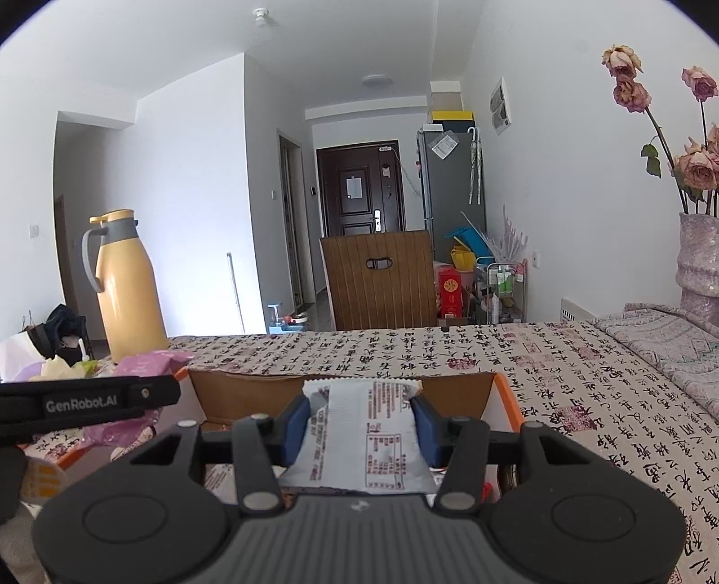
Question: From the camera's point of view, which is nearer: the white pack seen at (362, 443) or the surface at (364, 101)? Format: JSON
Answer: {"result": "white pack seen at (362, 443)"}

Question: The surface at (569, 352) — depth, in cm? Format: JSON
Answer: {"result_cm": 45.0}

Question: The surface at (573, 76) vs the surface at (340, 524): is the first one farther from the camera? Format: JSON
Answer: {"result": true}

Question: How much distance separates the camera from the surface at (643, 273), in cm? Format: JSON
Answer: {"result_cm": 72.3}

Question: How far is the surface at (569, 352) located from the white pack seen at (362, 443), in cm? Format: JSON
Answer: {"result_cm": 46.6}

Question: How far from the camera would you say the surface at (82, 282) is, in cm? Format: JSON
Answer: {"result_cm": 299.1}

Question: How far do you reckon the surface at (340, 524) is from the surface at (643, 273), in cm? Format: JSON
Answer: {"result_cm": 109.7}

